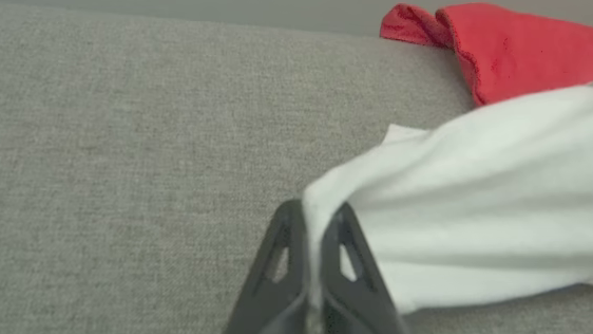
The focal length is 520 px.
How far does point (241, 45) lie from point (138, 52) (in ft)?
0.154

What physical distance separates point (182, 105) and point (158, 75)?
2.1cm

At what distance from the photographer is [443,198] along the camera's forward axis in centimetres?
13.6

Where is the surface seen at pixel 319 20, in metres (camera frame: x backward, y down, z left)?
(-0.507, -0.143, -0.022)

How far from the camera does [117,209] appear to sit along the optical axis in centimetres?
16.5

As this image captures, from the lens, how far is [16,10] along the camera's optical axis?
0.772 feet

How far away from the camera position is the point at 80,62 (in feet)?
0.698

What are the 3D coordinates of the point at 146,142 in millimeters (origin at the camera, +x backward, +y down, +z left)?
(-187, -9, 54)

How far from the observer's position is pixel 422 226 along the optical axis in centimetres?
13.7

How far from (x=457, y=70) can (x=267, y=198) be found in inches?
5.48

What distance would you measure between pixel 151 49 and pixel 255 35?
5.2cm

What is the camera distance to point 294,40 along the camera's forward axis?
25.7cm

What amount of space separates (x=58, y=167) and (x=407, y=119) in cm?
14.1

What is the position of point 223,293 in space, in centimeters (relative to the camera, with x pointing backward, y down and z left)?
(-15.3, 3.8, 2.2)

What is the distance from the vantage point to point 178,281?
0.152 m

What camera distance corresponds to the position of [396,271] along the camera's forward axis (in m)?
0.137

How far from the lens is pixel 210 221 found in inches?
6.65

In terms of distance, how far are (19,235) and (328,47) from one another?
6.52 inches
